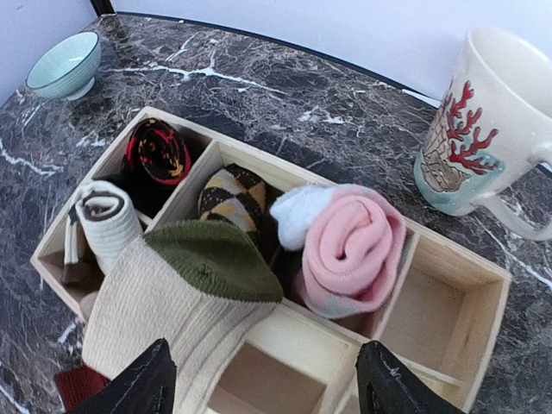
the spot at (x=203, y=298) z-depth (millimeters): 119
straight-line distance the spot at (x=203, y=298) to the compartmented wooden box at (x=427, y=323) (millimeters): 168
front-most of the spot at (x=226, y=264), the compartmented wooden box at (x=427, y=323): spot at (x=226, y=264)
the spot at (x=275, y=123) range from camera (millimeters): 277
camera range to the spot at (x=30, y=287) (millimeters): 216
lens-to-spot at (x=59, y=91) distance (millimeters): 278
